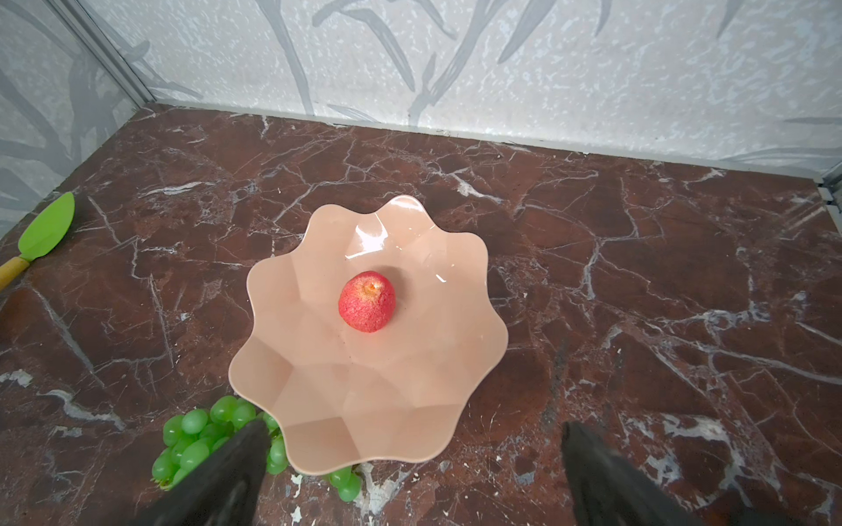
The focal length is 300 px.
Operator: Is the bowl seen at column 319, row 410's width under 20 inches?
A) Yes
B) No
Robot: A)
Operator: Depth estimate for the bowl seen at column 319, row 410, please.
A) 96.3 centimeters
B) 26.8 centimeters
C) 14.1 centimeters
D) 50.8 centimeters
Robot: B)
